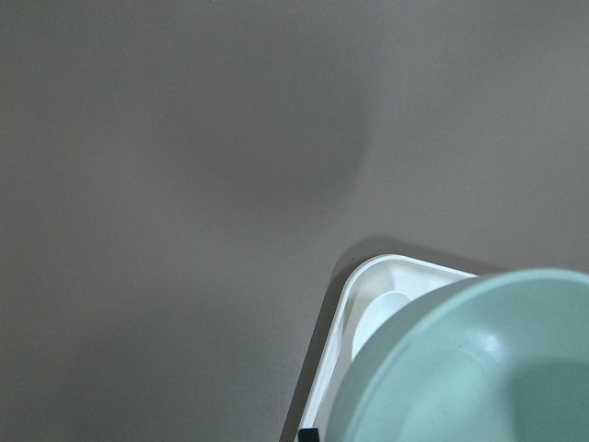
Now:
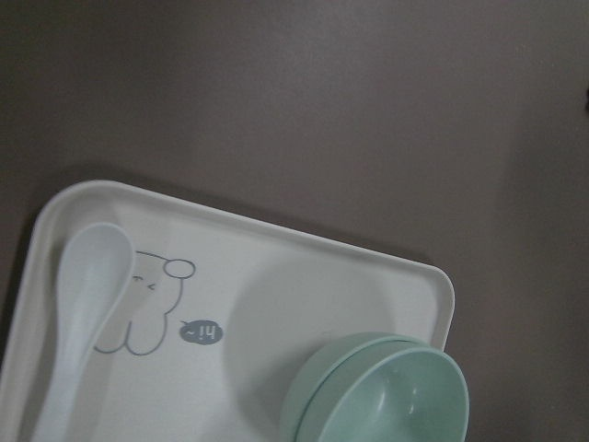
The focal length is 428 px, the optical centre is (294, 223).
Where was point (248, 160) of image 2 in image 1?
[494, 228]
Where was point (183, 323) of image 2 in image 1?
hidden
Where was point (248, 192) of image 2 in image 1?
[490, 255]
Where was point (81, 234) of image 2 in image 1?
[380, 299]
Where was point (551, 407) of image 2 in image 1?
out of view
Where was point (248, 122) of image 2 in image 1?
[497, 195]
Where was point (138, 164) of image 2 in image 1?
[411, 236]
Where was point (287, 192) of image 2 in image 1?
[522, 254]
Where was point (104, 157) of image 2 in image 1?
[387, 232]
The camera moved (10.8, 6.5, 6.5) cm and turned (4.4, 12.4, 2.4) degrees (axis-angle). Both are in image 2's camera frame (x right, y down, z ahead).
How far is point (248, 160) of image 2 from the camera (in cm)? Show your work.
In image 1: (494, 228)
Lens distortion: small
Without the rotation = (494, 228) rotated by (-4.4, -12.4, -2.4) degrees = (391, 254)
Disparity in x = 391 - 248 = 143 px
Pixels from centre = 391 - 294 = 97 px
Depth = (focal length × move right - pixels from centre × move ahead) / disparity = (428 × 10.8 - 97 × 6.5) / 143 = (4622.4 - 630.5) / 143 = 3991.9 / 143 = 27.9 cm
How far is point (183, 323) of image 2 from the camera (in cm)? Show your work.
In image 1: hidden, so can't triangulate
Depth by eye ≈ 27.0 cm
